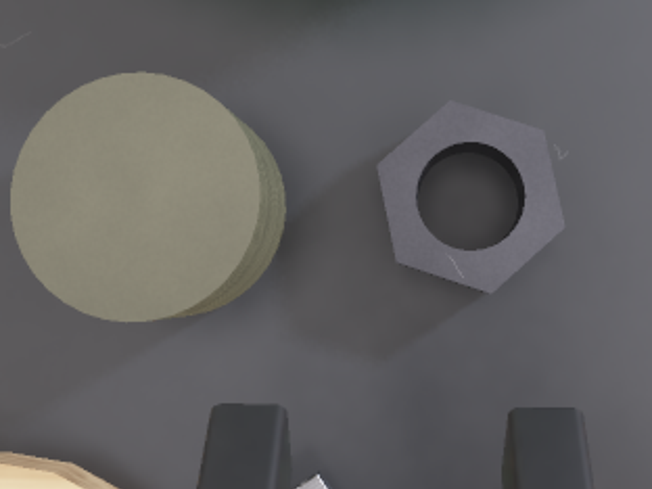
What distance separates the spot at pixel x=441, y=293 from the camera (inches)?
Approx. 8.6 inches.
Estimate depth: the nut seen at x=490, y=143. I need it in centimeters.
Approx. 20.2 centimeters.
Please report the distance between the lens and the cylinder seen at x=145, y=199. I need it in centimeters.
Approx. 19.1 centimeters.
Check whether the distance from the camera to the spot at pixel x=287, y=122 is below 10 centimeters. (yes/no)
No.
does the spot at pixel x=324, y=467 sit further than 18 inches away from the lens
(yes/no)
No.
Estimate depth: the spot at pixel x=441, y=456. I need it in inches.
Approx. 8.6 inches.
